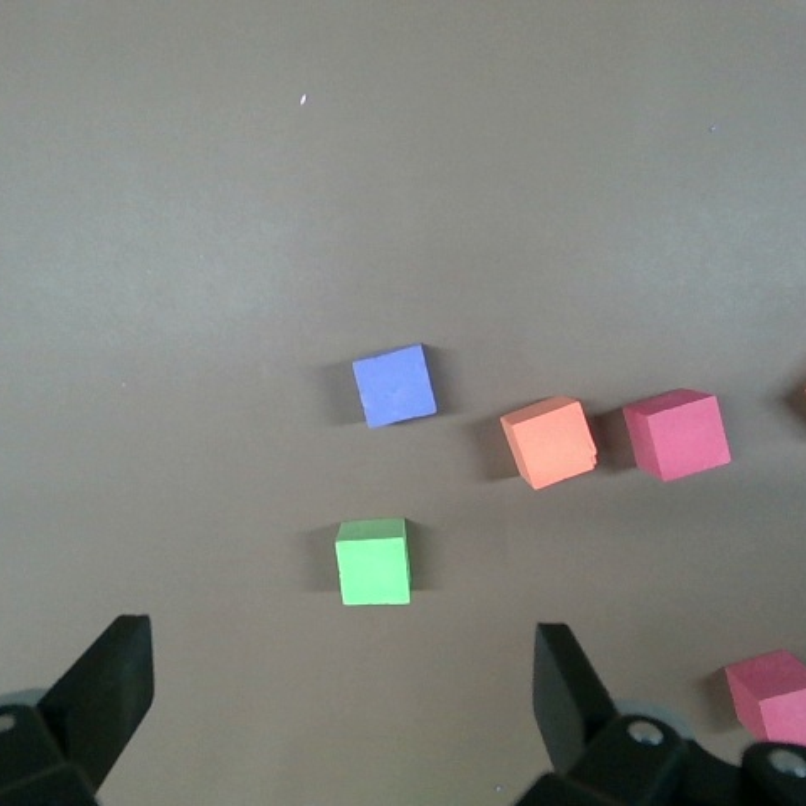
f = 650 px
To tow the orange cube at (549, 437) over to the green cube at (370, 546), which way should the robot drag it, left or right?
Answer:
left
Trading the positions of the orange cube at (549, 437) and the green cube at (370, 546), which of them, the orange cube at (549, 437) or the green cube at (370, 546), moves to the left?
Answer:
the orange cube
